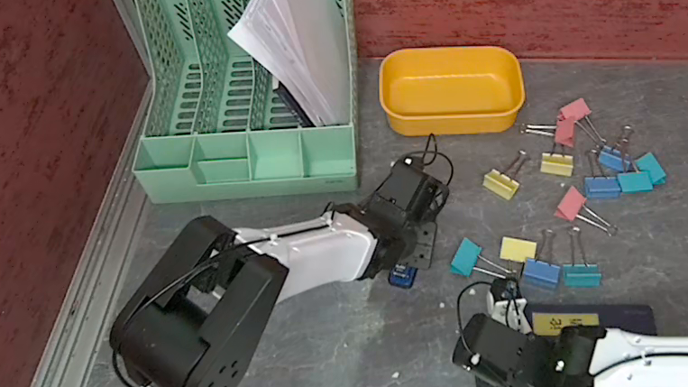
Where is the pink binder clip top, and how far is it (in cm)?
(578, 109), 113.8 cm
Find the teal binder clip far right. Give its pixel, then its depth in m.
(651, 164), 1.059 m
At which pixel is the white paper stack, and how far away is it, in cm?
(293, 17), 95.2 cm
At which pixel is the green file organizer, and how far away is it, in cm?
(220, 123), 113.2 cm
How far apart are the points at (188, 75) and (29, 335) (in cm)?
49.8
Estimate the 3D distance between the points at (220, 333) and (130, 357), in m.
0.079
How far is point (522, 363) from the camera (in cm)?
65.4
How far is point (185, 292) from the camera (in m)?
0.548
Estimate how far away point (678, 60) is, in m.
1.268
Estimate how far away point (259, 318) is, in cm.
50.5
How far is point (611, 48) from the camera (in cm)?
125.8
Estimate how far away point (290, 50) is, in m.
0.955
